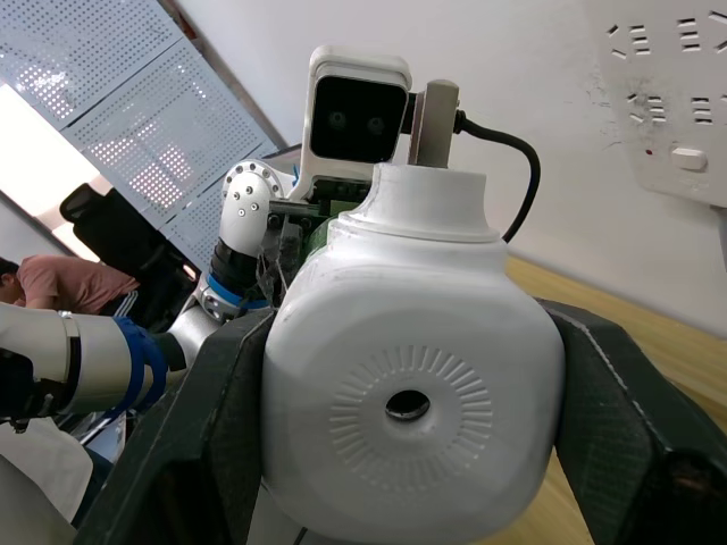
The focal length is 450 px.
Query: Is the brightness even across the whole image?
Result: No, the left edge is overexposed.
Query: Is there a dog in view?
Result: No, there isn't.
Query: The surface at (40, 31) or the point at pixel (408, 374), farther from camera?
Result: The surface at (40, 31)
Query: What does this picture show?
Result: A dark gripper holds a rounded white plastic object, with robot arm parts, a wall with power sockets and a person in the background.
